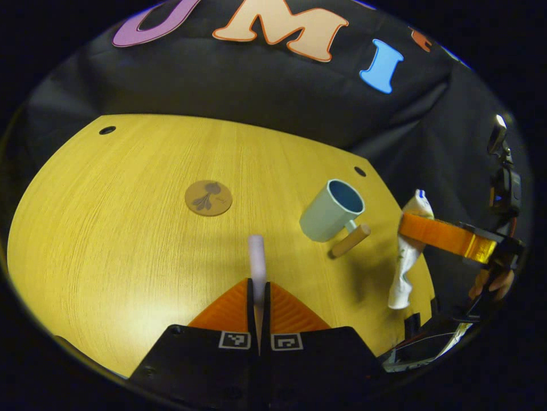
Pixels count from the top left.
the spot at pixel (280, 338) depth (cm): 6.3
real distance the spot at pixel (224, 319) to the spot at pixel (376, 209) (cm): 50.8
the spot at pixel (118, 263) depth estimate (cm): 16.5
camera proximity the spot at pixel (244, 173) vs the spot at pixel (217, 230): spot at pixel (217, 230)
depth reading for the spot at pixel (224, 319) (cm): 8.0
